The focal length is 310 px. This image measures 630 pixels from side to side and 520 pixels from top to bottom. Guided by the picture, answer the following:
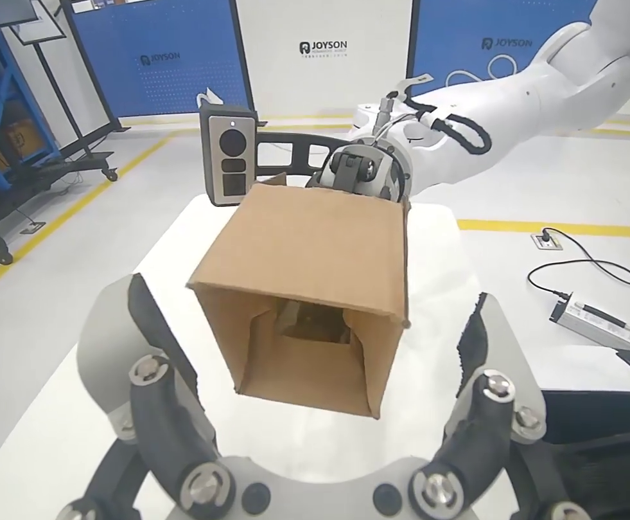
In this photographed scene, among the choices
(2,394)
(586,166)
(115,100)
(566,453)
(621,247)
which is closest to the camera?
(566,453)

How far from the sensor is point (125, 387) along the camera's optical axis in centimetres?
8.3

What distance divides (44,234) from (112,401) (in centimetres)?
235.0

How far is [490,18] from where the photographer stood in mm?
2315

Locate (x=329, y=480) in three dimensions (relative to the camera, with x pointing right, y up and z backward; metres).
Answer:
(0.014, -0.221, -0.287)

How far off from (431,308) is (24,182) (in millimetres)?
2679

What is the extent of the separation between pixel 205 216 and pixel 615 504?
96.6 cm

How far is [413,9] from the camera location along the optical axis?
92.94 inches

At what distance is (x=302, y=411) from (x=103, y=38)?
3.784m

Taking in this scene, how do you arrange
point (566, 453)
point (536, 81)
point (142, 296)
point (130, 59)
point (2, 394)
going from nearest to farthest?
point (142, 296) < point (536, 81) < point (566, 453) < point (2, 394) < point (130, 59)

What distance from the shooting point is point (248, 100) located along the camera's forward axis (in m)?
3.026

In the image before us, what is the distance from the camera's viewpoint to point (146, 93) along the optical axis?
3100mm

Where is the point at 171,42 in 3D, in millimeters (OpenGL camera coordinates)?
(-1263, 1907, -2761)

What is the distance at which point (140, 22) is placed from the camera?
2676mm

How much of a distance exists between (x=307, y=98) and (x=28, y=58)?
2.236m

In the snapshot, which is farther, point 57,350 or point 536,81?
point 57,350

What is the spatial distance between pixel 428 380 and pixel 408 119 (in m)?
0.296

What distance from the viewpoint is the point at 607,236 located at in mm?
1480

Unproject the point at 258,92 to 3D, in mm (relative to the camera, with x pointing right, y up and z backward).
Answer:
(-530, 1565, -2973)

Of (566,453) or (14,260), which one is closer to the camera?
(566,453)

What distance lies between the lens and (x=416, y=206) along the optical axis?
686 millimetres

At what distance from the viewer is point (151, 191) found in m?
2.169
